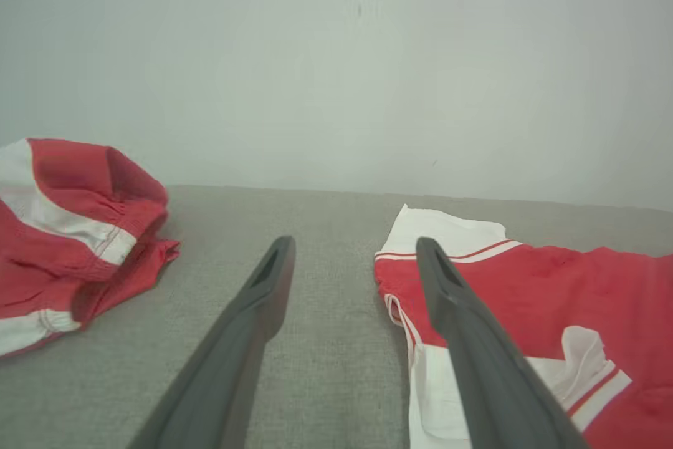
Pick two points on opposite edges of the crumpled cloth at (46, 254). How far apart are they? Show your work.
Physical size ≈ 13.1 cm
Edges: (10, 144), (71, 331)
Size in the image = √((71 - 10)² + (331 - 144)²) = 197 px
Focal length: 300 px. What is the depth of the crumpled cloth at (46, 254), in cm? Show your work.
Depth = focal length × physical size / size in the image = 300 × 13.1 / 197 = 19.9 cm
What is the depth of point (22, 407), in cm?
16.6
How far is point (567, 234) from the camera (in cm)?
37.8
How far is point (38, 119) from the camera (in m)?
0.512
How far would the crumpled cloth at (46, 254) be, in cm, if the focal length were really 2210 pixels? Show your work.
Depth = focal length × physical size / size in the image = 2210 × 13.1 / 197 = 147.0 cm
